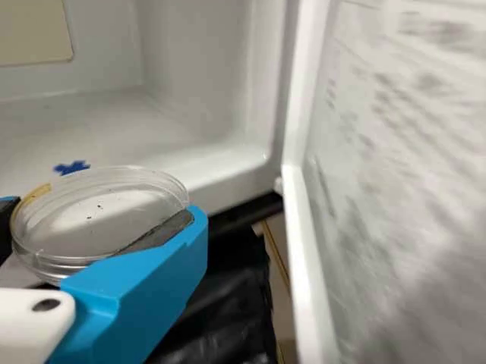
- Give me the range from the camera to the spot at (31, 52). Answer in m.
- 0.357 m
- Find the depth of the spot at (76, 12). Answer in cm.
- 35.5 cm
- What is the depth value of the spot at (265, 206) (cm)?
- 27.5 cm
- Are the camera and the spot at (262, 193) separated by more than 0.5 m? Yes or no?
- no
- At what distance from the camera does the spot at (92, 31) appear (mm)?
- 370 mm
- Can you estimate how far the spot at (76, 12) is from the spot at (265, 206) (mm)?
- 284 mm
